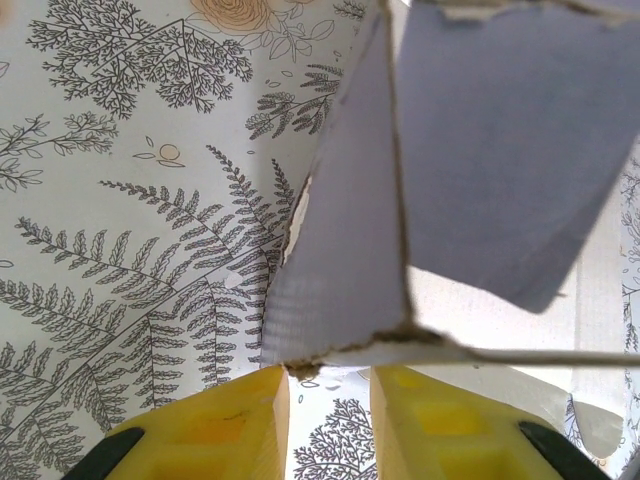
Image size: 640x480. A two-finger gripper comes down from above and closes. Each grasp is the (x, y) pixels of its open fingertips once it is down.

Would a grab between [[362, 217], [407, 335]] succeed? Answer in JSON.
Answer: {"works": false, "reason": "slips"}

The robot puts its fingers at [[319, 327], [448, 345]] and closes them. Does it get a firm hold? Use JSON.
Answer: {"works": false, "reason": "slips"}

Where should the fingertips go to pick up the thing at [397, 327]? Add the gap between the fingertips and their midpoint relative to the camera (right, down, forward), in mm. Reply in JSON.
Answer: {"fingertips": [[332, 269], [431, 267]], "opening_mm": 37, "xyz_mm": [18, 8, 108]}

